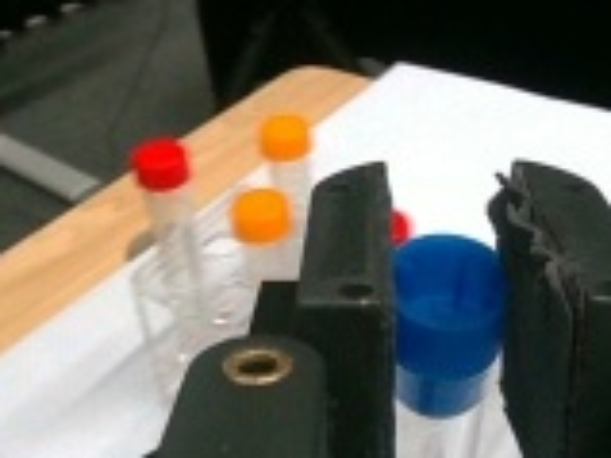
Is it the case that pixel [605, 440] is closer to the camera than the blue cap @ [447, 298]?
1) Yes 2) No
1)

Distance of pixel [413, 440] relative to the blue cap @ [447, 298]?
2.3 cm.

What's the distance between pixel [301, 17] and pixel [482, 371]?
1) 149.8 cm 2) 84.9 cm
1)

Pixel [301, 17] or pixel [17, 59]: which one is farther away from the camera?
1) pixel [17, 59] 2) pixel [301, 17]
1)

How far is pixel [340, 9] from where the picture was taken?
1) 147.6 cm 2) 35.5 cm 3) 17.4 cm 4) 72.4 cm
1)

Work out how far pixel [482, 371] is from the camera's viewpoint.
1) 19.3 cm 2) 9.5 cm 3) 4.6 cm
2)

